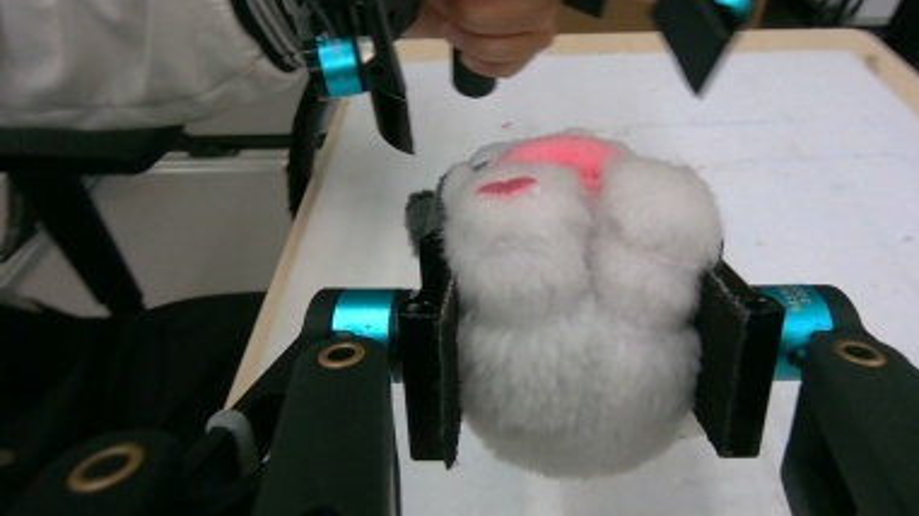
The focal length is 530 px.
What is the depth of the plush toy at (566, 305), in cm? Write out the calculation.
Physical size ≈ 3.8 cm
Opposite edges: (461, 318), (696, 290)
Size in the image = sqrt((696 - 461)^2 + (318 - 290)^2) = 237 px
Distance = focal length * physical size / size in the image = 530 * 3.8 / 237 = 8.5 cm
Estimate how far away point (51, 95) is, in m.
0.294
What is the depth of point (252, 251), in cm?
138.7
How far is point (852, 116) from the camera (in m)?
0.457
